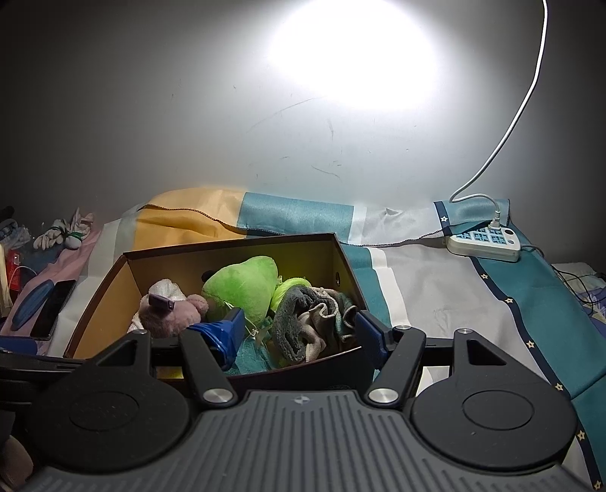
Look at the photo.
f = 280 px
<question>In this image, is pixel (x=239, y=22) over 30 cm away from the camera? Reply YES or NO.</question>
<answer>YES.</answer>
<question>From this vantage point, how far off is pixel (x=450, y=84)? No need to be exact.</question>
<answer>Roughly 47 cm.</answer>
<question>pixel (x=534, y=203) vs pixel (x=356, y=8), which is further away</question>
<answer>Pixel (x=534, y=203).</answer>
<question>How far does pixel (x=322, y=273) lie from the point of view of this shot? No need to be exact.</question>
<answer>Roughly 42 cm.</answer>
<question>How far would I have to move to get from pixel (x=534, y=203) to pixel (x=239, y=22) in a straight line? No need to be exact.</question>
<answer>Roughly 85 cm.</answer>
<question>Compute the norm of the vector from pixel (x=450, y=84) to pixel (x=356, y=8). No need to be exact.</question>
<answer>Roughly 25 cm.</answer>
<question>Say the depth of pixel (x=117, y=248). No need to be exact.</question>
<answer>Roughly 47 cm.</answer>
<question>How far from pixel (x=117, y=248) is pixel (x=233, y=120)? No need to be exact.</question>
<answer>Roughly 35 cm.</answer>
